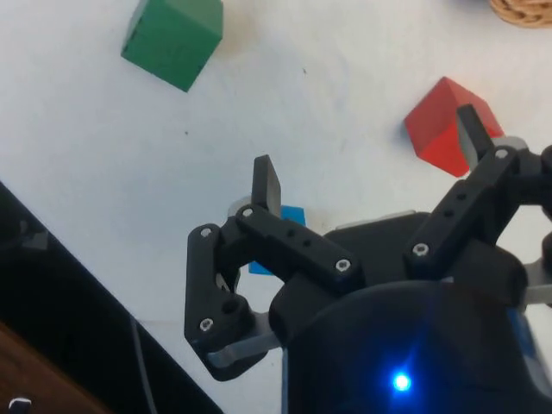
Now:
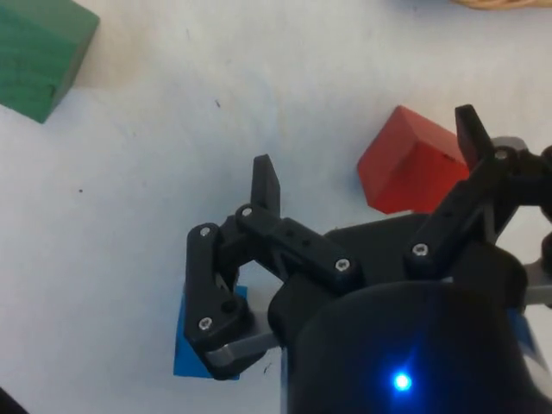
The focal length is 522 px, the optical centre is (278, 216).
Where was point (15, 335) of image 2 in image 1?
[115, 239]
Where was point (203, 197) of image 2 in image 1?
[281, 140]
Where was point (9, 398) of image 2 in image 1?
[102, 287]
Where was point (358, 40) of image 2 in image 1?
[420, 28]
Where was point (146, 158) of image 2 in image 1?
[241, 110]
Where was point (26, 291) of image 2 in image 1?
[130, 206]
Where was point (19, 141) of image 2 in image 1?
[144, 94]
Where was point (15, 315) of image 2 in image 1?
[119, 224]
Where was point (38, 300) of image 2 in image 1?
[139, 213]
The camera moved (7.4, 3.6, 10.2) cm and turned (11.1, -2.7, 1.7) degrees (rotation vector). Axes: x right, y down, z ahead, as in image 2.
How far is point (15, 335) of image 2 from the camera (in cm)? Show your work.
Match in image 1: (115, 239)
Lens distortion: small
Without the rotation = (115, 239) rotated by (-11.1, 2.7, -1.7) degrees = (140, 346)
Disparity in x = 140 - 15 = 125 px
Pixels from centre = 140 - 278 = -138 px
Depth = (focal length × move right - pixels from centre × move ahead) / disparity = (522 × 7.4 - (-138) × 10.2) / 125 = (3862.8 - (-1407.6)) / 125 = 5270.4 / 125 = 42.2 cm
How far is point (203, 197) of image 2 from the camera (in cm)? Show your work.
Match in image 1: (281, 140)
Lens distortion: small
Without the rotation = (281, 140) rotated by (-11.1, 2.7, -1.7) degrees = (305, 241)
Disparity in x = 305 - 203 = 102 px
Pixels from centre = 305 - 278 = 27 px
Depth = (focal length × move right - pixels from centre × move ahead) / disparity = (522 × 7.4 - 27 × 10.2) / 102 = (3862.8 - 275.4) / 102 = 3587.4 / 102 = 35.2 cm
